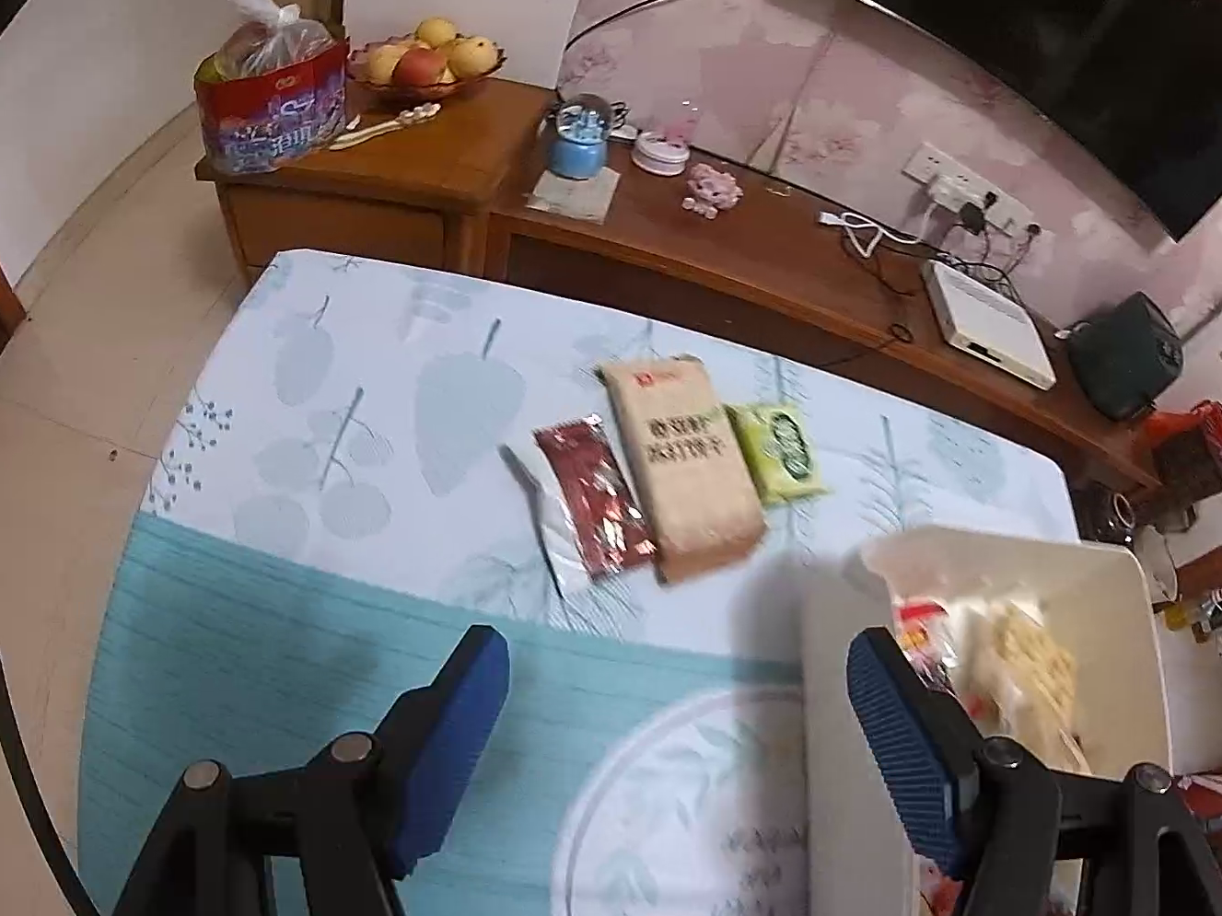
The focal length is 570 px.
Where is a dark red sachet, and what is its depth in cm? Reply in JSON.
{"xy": [595, 497], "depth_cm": 27.6}
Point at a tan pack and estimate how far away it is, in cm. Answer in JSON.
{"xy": [690, 469], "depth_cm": 29.8}
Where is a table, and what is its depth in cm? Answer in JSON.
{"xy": [326, 382], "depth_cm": 26.9}
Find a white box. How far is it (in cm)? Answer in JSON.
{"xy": [989, 322], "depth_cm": 102.1}
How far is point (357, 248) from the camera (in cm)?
70.1
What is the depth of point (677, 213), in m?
0.91
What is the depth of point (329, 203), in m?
0.62
